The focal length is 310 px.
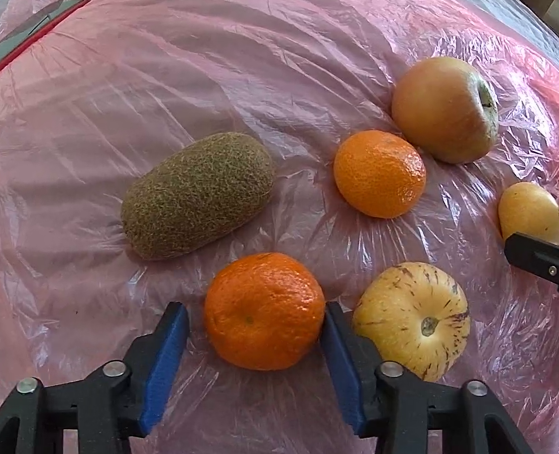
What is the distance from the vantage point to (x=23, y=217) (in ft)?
0.365

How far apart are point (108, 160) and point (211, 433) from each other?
0.430 feet

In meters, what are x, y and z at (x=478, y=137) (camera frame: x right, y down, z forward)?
(0.115, -0.050, 0.144)

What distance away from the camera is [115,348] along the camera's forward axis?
0.106m

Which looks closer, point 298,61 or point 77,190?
point 77,190

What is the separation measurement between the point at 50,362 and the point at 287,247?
11.7 cm

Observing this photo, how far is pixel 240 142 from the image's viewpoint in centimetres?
12.3

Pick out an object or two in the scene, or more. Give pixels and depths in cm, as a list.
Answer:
- plastic sheet (198, 57): 15.2 cm

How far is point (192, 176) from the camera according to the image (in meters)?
0.114

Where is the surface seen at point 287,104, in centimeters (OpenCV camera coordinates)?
(0.5, -6.4, 15.3)

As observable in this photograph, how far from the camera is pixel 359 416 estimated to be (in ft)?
0.218

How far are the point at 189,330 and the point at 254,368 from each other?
31mm

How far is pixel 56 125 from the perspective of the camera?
130 millimetres

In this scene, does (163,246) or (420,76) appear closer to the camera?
(163,246)

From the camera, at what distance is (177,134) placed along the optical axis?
138 mm

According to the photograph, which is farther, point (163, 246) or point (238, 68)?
point (238, 68)

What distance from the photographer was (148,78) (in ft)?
0.475

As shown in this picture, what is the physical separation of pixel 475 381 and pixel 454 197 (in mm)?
118
